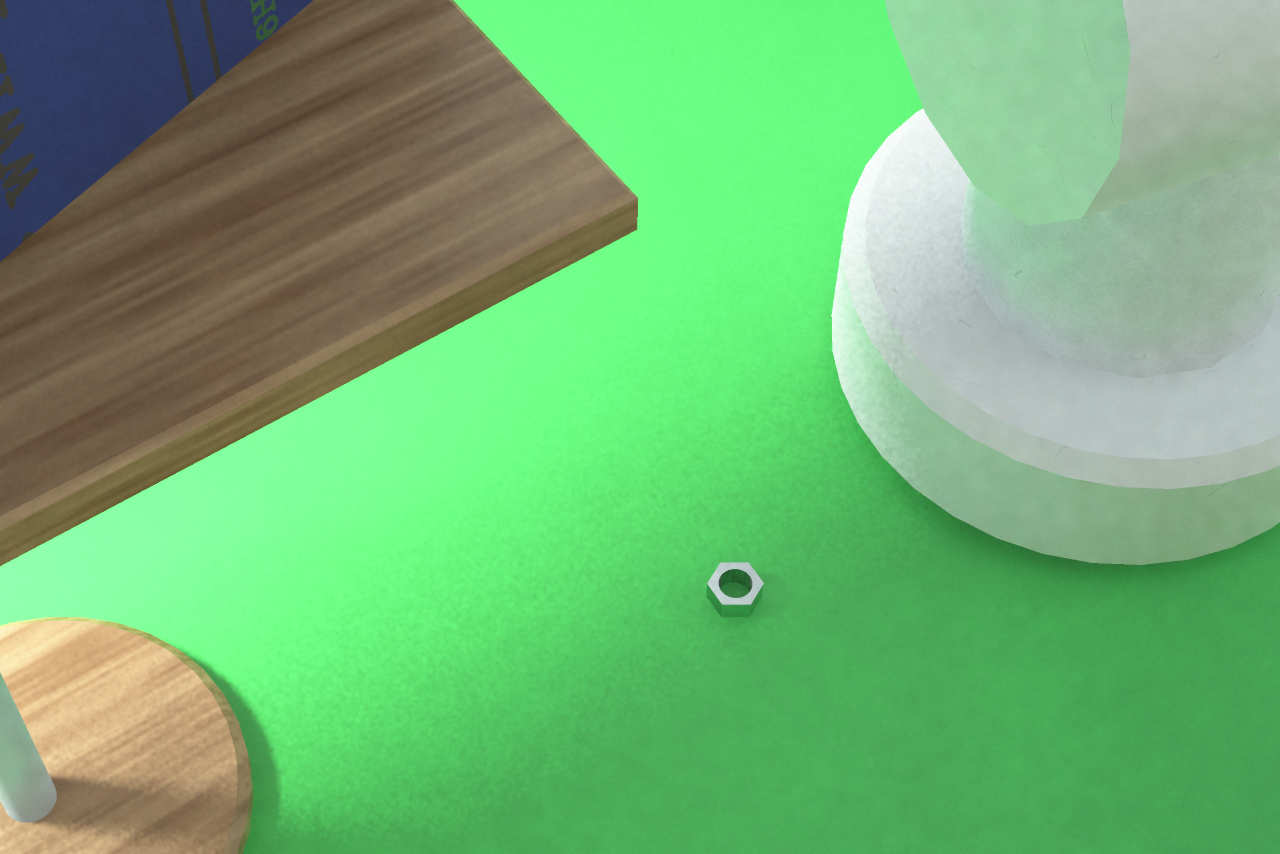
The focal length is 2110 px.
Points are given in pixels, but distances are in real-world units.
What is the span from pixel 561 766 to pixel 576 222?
0.164 m

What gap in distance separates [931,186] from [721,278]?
0.179 ft

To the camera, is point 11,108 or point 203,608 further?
point 203,608

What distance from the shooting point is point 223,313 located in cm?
24.7

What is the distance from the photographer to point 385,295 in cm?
24.9

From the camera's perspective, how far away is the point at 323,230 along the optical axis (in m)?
0.254

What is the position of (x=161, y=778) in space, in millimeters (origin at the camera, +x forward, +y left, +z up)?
(383, 87, -64)

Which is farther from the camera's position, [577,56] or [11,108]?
[577,56]

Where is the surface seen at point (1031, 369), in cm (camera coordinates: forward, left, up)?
(40.6, -7.5, 1.1)

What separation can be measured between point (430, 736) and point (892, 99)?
0.639ft

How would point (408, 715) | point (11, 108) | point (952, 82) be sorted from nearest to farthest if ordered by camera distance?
point (11, 108) < point (952, 82) < point (408, 715)

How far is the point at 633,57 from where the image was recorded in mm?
503

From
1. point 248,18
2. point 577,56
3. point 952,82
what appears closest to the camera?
point 248,18

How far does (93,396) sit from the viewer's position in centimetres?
24.0

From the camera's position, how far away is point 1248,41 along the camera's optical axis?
1.033 ft

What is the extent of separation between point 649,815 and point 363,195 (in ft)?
0.554

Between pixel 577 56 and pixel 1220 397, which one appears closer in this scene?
pixel 1220 397

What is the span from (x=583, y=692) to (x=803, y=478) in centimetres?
6.7

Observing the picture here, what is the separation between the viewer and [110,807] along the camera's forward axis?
380 millimetres

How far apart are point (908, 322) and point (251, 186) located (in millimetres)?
184

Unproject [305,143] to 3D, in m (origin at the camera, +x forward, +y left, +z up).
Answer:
(0.263, 0.042, 0.035)

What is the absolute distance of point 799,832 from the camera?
38.7 centimetres

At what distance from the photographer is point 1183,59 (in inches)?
12.28
